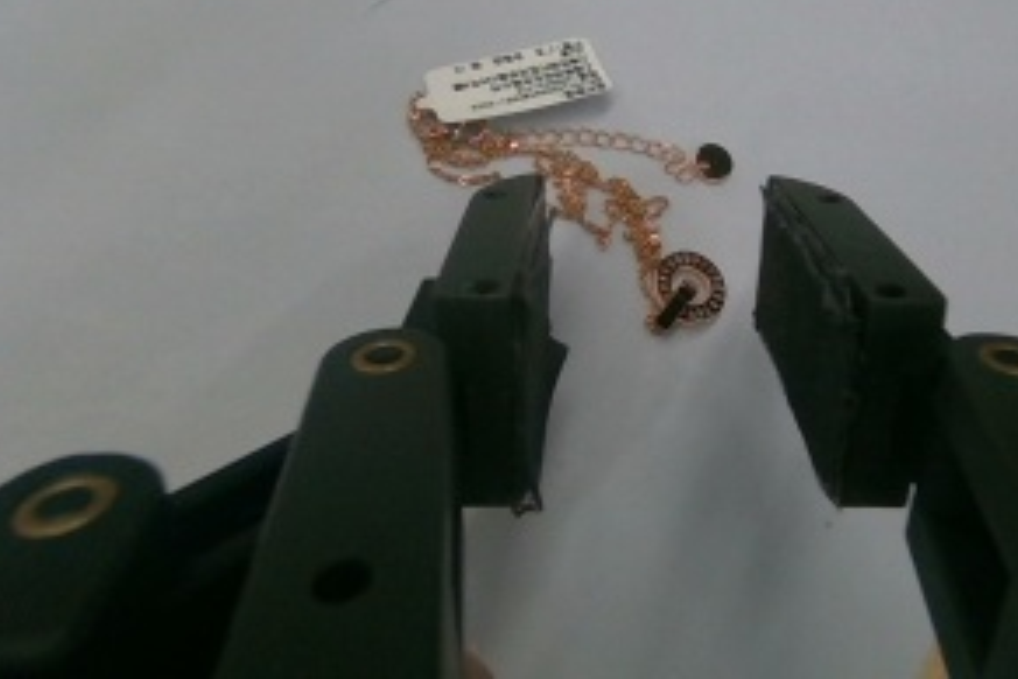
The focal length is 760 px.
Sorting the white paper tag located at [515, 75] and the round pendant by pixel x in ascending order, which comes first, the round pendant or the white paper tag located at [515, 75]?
The white paper tag.
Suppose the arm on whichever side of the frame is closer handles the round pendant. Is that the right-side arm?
Yes.
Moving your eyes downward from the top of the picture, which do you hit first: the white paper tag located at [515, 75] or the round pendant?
The white paper tag.
